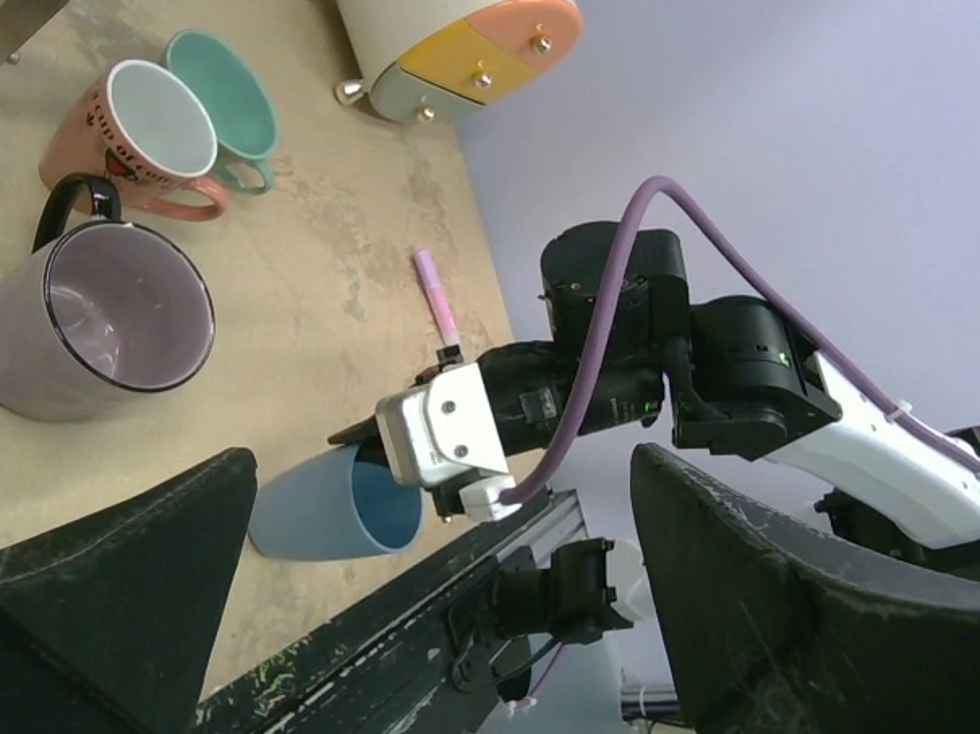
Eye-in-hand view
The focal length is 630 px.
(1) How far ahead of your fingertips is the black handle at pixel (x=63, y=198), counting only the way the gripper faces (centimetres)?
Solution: 20.3 cm
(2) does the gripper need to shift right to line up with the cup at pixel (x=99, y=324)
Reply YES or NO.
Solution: NO
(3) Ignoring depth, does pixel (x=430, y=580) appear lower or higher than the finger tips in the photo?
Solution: lower
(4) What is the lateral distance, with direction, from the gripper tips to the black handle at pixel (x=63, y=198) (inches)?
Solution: 8.3 in left
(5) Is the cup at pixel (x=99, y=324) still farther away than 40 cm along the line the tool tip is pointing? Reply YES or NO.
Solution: NO
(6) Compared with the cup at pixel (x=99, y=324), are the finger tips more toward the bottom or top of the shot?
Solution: bottom
